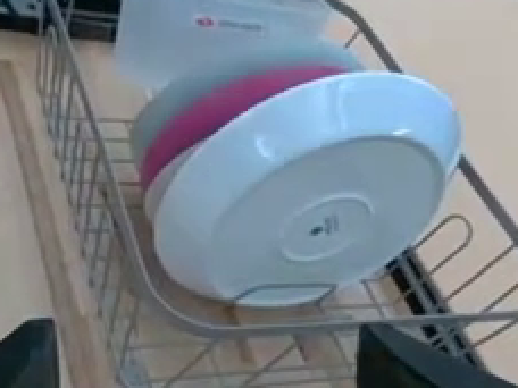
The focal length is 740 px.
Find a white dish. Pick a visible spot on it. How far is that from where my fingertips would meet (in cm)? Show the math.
Where the fingertips would meet: pixel (225, 356), depth ≈ 10.9 cm
White dish: pixel (303, 198), depth ≈ 48.1 cm
Forward = object depth − fingertip depth = 48.1 − 10.9 = 37.2 cm
Right of the fingertips ≈ 8.7 cm
Down from the fingertips ≈ -4.0 cm
Straight-line distance = √(forward² + right² + down²) = √(37.2² + 8.7² + (-4.0)²) = 38.4 cm
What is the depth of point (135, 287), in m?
0.588
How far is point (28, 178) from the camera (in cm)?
63.5
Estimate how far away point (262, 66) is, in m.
0.496
